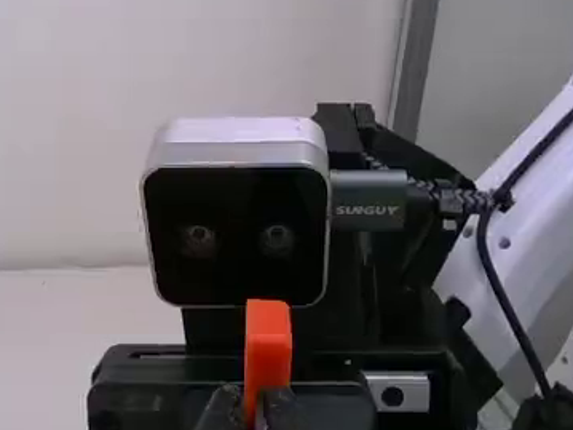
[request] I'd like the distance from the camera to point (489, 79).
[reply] 922 mm
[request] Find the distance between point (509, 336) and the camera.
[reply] 305 mm
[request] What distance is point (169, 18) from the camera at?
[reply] 803 mm
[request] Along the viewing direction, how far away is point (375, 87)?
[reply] 913 mm
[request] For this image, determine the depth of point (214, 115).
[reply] 876 mm
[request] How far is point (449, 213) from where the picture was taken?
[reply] 260 mm
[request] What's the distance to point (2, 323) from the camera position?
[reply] 795 mm
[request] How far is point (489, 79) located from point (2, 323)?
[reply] 759 mm
